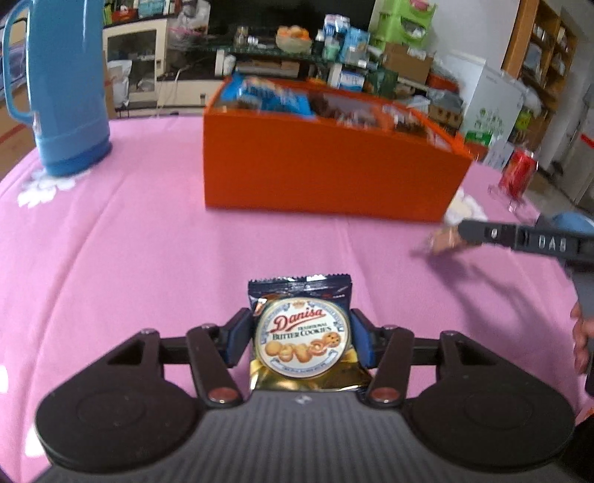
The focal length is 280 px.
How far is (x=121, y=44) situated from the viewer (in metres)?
1.04

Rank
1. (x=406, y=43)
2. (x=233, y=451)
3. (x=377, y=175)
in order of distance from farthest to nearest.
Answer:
(x=406, y=43) → (x=377, y=175) → (x=233, y=451)

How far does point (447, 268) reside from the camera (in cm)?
27.5

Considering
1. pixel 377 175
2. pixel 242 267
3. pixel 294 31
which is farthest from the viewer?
pixel 294 31

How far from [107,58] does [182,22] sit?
1.741ft

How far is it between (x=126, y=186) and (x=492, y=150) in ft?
7.05

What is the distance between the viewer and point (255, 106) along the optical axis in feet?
0.82

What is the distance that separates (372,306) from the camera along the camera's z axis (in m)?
0.22

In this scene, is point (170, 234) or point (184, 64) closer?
point (170, 234)

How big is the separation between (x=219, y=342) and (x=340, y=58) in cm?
168.4

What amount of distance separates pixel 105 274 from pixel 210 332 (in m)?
0.17

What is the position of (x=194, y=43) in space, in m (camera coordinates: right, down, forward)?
(-0.653, -1.179, 1.194)

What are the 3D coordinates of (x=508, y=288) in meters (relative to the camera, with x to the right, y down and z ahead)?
(0.250, 0.054, 0.270)

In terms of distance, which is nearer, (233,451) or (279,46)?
(233,451)

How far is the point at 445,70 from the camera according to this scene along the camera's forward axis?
139.0 cm

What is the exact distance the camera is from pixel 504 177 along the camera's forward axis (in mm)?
491

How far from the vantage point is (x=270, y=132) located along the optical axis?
0.22 metres

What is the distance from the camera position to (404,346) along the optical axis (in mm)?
84

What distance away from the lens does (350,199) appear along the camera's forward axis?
0.939 feet

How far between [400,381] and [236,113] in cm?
22.1

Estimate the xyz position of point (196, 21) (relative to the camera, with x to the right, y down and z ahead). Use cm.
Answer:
(-67.2, -136.9, 116.9)

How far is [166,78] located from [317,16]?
98.8 cm

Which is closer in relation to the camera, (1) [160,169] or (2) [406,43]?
(1) [160,169]
